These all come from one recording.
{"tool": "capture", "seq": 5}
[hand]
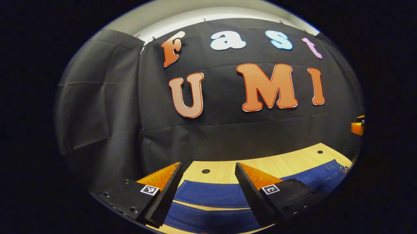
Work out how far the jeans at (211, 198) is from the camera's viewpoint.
about 35.7 centimeters

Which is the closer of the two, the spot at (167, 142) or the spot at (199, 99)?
the spot at (199, 99)

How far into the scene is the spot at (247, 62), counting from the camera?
about 48.6 centimeters

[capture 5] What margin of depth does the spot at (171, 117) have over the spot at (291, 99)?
about 24.6 centimeters

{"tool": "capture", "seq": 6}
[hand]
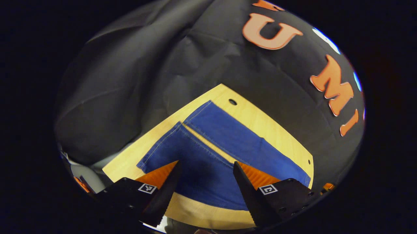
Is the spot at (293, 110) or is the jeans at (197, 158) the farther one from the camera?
the spot at (293, 110)

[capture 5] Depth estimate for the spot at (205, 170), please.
about 65.6 centimeters

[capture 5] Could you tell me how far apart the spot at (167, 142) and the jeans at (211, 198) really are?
about 53.6 centimeters

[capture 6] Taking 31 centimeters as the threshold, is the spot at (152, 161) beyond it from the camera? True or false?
false

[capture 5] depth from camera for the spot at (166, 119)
about 67.8 centimeters

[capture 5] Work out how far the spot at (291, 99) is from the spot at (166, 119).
about 80.0 centimeters

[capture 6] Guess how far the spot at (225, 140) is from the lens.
about 36.5 centimeters

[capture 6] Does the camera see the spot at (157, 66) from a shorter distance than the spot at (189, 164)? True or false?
false

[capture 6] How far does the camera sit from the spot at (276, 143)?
about 49.8 centimeters

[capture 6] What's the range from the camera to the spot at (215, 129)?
about 38.2 centimeters

